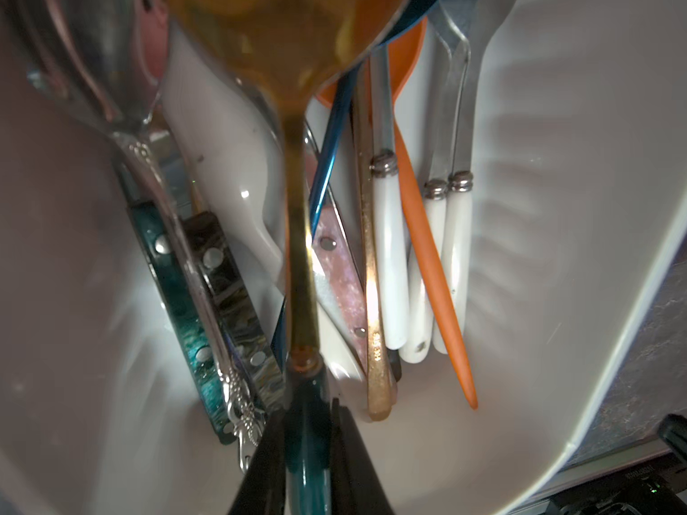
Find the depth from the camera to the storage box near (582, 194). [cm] Somewhere near 10.2 cm.
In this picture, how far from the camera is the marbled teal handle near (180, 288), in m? The camera is 0.095 m from the marbled teal handle near (180, 288).
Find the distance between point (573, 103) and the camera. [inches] Maybe 3.9 in.
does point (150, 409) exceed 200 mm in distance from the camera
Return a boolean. False
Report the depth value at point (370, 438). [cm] Point (370, 438) sits about 15.6 cm away.
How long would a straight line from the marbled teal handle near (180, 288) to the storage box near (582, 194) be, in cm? The distance is about 13.0 cm.
